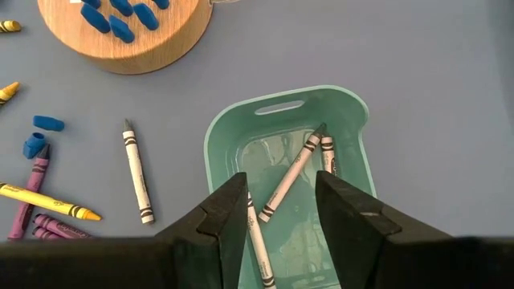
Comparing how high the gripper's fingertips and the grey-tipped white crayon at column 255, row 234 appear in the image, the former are higher.
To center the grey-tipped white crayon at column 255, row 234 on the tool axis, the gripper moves 0.4 inches to the left and 3.1 inches down.
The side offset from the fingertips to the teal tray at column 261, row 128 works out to 0.3 inches to the left.
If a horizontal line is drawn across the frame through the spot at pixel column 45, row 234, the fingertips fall above it.
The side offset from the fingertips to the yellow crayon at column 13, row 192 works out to 8.1 inches to the left.
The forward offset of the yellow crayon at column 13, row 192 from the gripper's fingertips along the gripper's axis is 3.4 inches.
